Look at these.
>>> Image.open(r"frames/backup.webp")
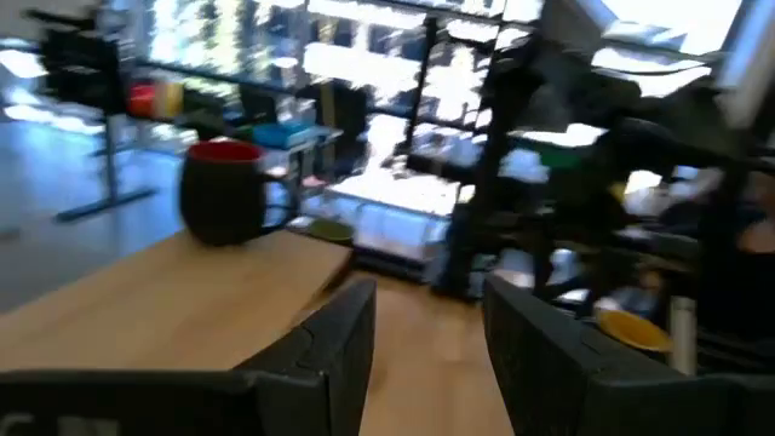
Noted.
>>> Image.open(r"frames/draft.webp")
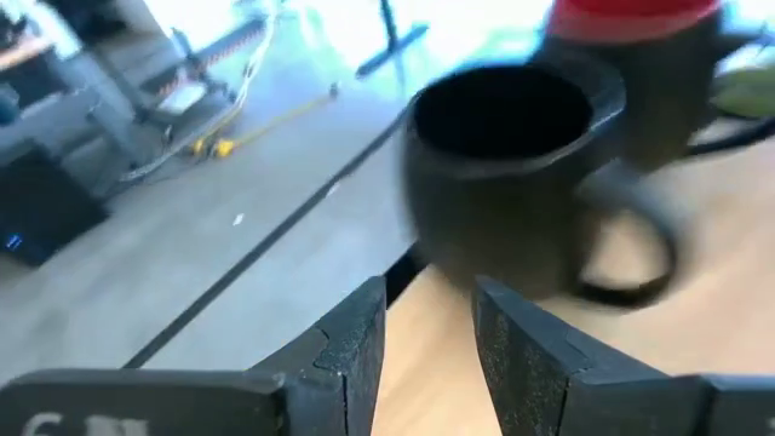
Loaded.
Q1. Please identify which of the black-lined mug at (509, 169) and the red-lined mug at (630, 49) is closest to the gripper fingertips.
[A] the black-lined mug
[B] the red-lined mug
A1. [A]

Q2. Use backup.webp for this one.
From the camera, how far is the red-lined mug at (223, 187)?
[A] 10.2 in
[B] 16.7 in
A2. [B]

